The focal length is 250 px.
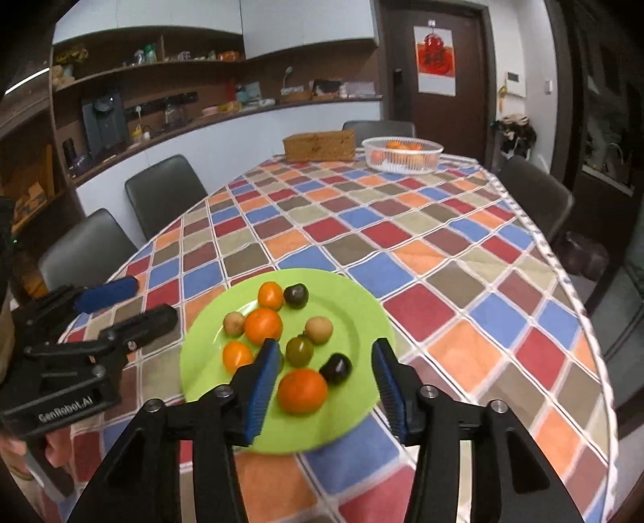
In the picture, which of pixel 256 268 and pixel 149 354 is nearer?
pixel 149 354

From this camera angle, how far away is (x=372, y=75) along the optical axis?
146.5 centimetres

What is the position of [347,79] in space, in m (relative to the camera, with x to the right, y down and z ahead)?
(0.172, -1.605, 1.536)

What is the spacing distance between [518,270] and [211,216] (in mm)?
646

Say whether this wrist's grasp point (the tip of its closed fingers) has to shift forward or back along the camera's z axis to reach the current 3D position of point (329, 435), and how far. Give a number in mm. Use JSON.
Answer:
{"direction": "forward", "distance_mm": 31}

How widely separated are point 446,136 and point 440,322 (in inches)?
87.54

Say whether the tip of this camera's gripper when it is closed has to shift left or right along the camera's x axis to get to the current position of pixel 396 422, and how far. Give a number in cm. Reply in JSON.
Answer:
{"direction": "right", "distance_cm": 2.3}

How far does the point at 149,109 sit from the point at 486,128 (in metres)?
2.568

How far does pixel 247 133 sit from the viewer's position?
146.8 centimetres

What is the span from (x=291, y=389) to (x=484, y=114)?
2.459 m

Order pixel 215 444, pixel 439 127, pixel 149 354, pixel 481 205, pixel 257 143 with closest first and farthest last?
1. pixel 215 444
2. pixel 149 354
3. pixel 481 205
4. pixel 257 143
5. pixel 439 127

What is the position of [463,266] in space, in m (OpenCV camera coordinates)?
(0.200, -0.016, 0.322)

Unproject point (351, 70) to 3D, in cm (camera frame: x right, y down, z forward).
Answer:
(20.6, -166.4, 147.5)

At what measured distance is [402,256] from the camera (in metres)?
0.352

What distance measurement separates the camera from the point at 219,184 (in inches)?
52.23

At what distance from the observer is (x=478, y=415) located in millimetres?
66

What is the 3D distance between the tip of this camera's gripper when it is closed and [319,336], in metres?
0.105

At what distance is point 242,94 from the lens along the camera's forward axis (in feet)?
5.716

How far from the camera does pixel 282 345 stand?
24.8cm

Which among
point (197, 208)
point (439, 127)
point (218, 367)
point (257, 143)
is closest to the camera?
point (218, 367)

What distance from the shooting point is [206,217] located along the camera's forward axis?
1.809ft

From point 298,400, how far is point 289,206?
17.20 inches

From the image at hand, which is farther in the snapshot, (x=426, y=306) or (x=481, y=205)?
(x=481, y=205)

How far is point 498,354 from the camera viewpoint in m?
0.210

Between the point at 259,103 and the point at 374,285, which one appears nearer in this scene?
the point at 374,285

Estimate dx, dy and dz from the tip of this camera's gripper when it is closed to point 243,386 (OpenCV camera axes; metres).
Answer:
(-0.032, 0.005, -0.045)

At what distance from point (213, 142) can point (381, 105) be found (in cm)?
121.1
